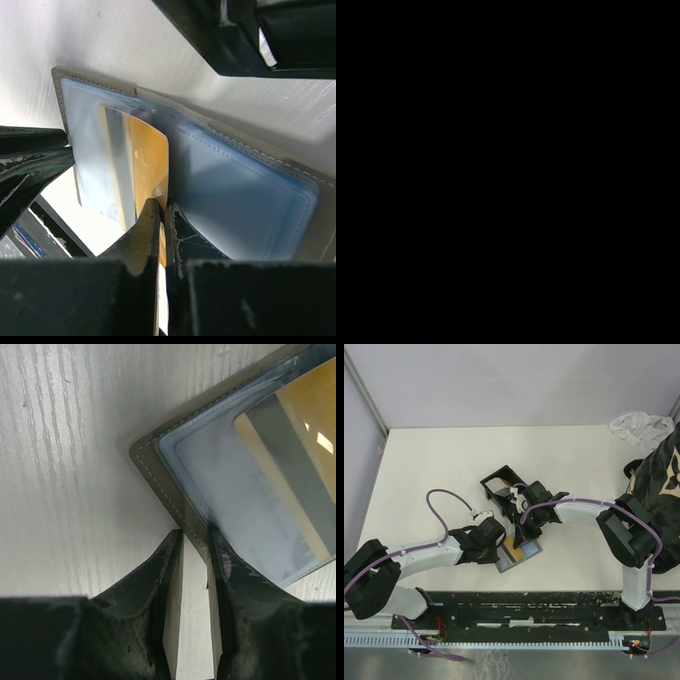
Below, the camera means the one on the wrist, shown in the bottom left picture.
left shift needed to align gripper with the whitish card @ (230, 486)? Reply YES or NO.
NO
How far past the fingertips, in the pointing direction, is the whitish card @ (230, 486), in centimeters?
Around 1.0 centimeters to go.
